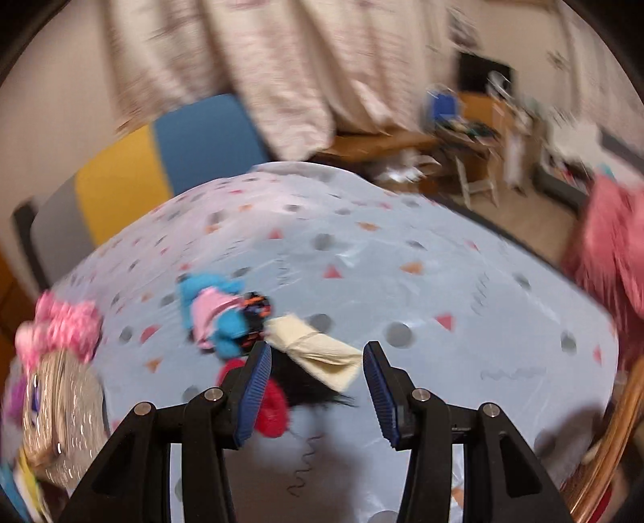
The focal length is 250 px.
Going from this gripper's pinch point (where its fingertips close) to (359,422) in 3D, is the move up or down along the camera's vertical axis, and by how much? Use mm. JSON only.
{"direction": "down", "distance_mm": 91}

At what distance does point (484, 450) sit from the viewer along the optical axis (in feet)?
0.155

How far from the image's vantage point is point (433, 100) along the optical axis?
46.60 inches

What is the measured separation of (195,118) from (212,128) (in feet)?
0.269

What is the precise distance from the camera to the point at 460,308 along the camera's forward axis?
264 mm

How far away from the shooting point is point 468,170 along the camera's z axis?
55.80 inches

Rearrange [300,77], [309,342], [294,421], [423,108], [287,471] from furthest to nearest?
[423,108]
[300,77]
[309,342]
[294,421]
[287,471]

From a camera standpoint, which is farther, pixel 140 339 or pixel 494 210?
pixel 494 210

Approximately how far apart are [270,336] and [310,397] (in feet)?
0.248

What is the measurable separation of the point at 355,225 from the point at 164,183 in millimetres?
723

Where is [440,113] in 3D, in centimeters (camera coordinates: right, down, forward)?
(85.0, -114.6, 124.5)

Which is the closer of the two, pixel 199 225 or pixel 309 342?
pixel 309 342

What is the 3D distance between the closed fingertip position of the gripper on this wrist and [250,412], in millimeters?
58

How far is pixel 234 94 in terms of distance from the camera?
719mm

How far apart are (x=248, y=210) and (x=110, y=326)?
1.187 ft

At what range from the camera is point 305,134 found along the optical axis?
0.848 m

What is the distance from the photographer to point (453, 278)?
0.300m

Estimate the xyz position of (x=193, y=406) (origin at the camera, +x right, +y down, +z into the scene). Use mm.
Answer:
(-40, 41, 66)

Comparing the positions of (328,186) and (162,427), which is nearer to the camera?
(162,427)

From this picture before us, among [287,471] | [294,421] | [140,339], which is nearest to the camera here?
[287,471]

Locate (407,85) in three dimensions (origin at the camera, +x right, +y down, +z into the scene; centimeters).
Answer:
(49.6, -107.0, 97.2)

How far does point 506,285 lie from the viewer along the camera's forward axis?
0.268m

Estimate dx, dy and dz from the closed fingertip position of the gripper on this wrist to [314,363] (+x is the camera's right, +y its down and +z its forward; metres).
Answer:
(-0.003, 0.044, 0.102)

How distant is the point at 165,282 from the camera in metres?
0.405

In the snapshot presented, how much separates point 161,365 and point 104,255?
20.32 inches

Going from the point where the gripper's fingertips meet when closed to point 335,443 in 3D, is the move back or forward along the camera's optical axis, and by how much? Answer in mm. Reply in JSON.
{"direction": "forward", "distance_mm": 55}

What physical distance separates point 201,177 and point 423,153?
3.047 feet
